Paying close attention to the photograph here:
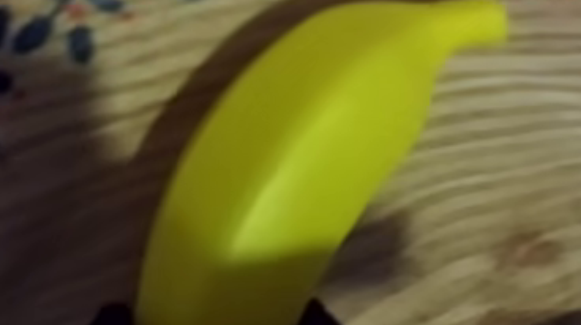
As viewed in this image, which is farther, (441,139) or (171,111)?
(441,139)

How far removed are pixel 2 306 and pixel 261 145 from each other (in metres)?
0.079

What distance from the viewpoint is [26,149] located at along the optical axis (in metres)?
0.122

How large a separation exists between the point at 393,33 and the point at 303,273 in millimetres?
49

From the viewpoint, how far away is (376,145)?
11.6 cm

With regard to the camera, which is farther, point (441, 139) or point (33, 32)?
point (441, 139)

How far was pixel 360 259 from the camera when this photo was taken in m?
0.164

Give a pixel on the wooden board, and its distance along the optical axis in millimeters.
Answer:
[558, 141], 169 millimeters

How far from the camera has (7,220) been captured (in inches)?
4.96

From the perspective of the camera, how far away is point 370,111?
11.2 cm

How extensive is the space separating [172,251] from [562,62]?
0.118 m

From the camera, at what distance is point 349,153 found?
112mm

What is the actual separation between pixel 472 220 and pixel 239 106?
0.089 m

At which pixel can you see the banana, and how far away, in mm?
(278,204), 106 mm

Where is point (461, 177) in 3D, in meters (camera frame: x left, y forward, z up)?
(-0.047, 0.164, -0.004)

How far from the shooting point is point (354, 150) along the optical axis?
4.43 inches

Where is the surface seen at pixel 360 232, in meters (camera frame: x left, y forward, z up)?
(-0.019, 0.160, -0.018)

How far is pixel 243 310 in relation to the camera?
4.36 inches

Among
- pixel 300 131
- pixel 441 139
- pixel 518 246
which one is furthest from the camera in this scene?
pixel 518 246
